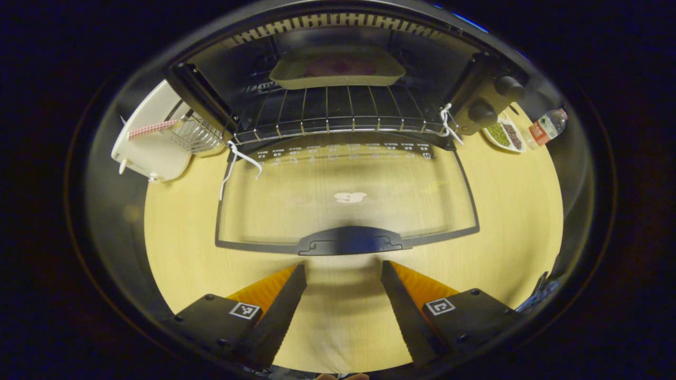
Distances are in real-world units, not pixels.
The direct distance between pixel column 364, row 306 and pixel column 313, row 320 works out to 6.3 centimetres.
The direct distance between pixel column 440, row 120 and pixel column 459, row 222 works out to 13.8 centimetres.
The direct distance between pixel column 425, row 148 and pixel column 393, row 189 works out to 8.3 centimetres.
